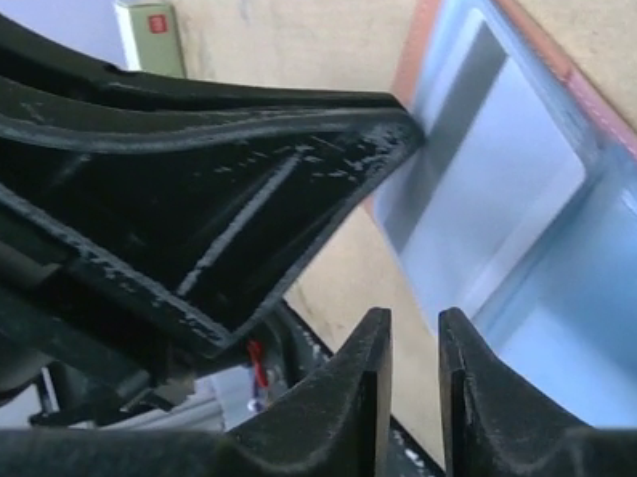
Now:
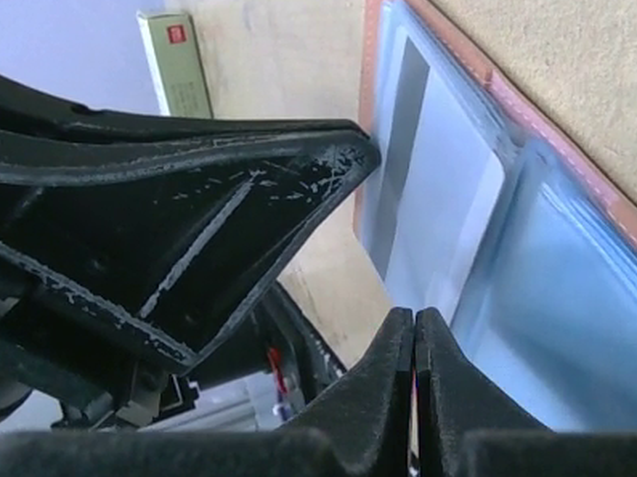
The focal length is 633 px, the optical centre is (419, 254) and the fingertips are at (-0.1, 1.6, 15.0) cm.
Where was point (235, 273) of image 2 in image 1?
[269, 252]
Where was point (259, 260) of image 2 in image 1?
[296, 239]
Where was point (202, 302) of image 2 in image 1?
[236, 282]
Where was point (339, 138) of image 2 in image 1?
[387, 116]
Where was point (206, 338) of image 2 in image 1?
[240, 318]
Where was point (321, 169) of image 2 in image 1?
[367, 147]
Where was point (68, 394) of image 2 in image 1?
[101, 369]
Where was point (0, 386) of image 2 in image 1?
[16, 364]
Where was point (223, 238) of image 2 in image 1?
[265, 215]
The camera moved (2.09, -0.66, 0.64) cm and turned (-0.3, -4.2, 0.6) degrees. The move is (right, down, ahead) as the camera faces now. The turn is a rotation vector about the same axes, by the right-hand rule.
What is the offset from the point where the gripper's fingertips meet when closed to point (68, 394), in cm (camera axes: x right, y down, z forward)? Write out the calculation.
In image 1: (101, 369)
Lens distortion: small
With the camera's turn undone = (101, 369) rotated by (0.3, 4.2, -0.6) degrees = (159, 365)
Shift in x = 159 − 68 = 91 px
Pixels from centre = 159 − 419 = -260 px
Depth = (focal length × move right − pixels from centre × move ahead) ÷ shift = (633 × 2.09 − (-260) × 0.64) ÷ 91 = (1322.97 − (-166.4)) ÷ 91 = 1489.37 ÷ 91 = 16.4 cm
Right of the camera = (x − centre x) × depth ÷ focal length = (68 − 419) × 16.4 ÷ 633 = -9.1 cm
Down from the camera = (y − centre y) × depth ÷ focal length = (394 − 254) × 16.4 ÷ 633 = 3.6 cm
From the fingertips = (right, down, depth) − fingertips = (-9.1, 3.6, 16.4) − (-0.1, 1.6, 15.0) = (-9.0, 2.0, 1.4) cm
Would the fingertips close on that exact spot? no
